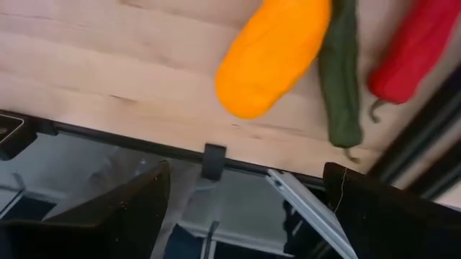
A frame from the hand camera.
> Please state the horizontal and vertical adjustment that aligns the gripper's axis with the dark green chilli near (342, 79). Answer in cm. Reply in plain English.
It's 7.5 centimetres to the right and 3.1 centimetres up in the gripper's frame.
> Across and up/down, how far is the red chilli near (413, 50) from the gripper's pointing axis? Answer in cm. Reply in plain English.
To center the red chilli near (413, 50) on the tool axis, the gripper moves 11.3 centimetres to the right and 5.3 centimetres up.
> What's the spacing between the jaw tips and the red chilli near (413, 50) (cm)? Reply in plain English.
It's 14.2 centimetres.
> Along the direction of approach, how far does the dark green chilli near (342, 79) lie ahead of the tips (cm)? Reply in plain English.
It's 8.3 centimetres.
